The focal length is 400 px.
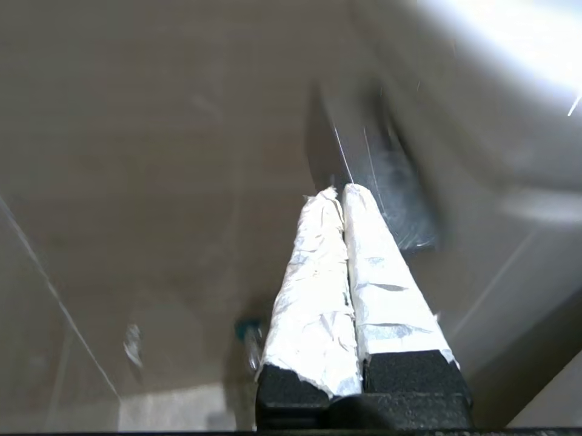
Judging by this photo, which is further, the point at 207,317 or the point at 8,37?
the point at 207,317

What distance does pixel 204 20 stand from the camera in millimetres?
300

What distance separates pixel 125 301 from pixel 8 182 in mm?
219

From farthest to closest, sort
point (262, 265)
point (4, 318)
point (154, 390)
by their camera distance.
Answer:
point (154, 390), point (262, 265), point (4, 318)

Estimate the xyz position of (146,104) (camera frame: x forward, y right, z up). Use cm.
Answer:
(34.2, -12.4, 9.7)

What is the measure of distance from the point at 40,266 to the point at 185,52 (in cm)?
31.3

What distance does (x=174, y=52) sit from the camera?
1.030 ft

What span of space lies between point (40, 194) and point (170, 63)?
19.7cm

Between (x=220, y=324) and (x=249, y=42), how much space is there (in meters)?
0.429

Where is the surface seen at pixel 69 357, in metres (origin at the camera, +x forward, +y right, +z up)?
(0.528, -0.295, -0.186)

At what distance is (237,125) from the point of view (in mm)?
366

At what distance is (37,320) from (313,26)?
427 millimetres

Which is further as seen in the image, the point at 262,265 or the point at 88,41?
the point at 262,265

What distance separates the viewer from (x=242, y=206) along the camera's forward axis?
439 mm

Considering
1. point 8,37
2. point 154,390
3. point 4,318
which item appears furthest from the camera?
point 154,390

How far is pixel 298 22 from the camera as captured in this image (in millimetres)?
310

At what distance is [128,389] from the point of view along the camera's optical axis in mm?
722

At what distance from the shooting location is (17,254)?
41.4 cm

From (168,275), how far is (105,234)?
100mm

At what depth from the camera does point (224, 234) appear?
1.534 ft

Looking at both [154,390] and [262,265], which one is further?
[154,390]

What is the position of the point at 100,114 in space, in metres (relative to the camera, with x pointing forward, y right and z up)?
(0.346, -0.165, 0.090)

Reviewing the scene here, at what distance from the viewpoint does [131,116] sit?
34.9 centimetres
